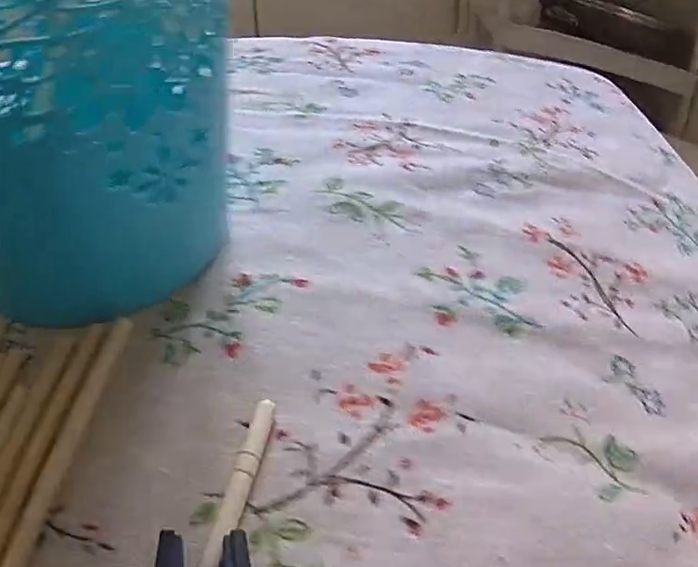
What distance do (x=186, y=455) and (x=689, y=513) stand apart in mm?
141

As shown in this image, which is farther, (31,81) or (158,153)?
(158,153)

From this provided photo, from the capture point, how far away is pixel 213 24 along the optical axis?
0.14m

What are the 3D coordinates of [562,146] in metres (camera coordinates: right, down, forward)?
(0.111, -0.073, 0.274)

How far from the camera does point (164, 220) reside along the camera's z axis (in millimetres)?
160

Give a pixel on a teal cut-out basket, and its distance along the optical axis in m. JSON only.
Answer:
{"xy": [36, 97], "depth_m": 0.112}

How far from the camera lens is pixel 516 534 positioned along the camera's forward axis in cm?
12.5

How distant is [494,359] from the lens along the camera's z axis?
0.17 meters

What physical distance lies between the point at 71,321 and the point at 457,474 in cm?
12.2

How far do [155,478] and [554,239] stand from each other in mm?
169

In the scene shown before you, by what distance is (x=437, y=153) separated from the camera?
254 millimetres

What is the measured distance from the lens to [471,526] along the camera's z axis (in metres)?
0.13

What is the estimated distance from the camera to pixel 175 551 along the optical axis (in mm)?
101

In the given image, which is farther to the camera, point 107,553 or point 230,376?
point 230,376

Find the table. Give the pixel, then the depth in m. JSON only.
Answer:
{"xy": [623, 348], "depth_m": 0.176}

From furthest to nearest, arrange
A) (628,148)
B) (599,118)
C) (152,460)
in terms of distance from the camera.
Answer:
(599,118), (628,148), (152,460)

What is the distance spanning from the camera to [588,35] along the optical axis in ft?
2.42

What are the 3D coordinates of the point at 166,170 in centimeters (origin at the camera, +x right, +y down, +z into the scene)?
(-4.8, -3.2, 14.9)

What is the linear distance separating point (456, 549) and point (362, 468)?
31 mm
